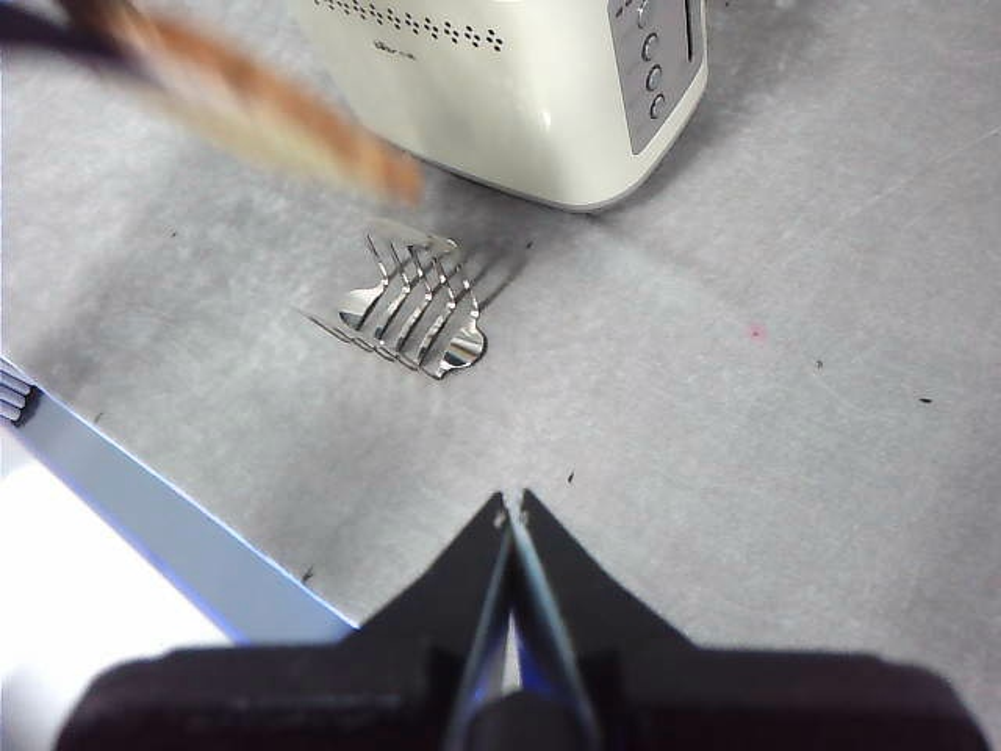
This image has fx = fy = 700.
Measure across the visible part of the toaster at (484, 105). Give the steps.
Actual size: about 23.3 cm
Opposite edges: (349, 105), (695, 105)
Apparent size = 695 - 349 = 346 px
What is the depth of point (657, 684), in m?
0.05
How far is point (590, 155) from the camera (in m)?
0.40
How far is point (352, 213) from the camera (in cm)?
51.6
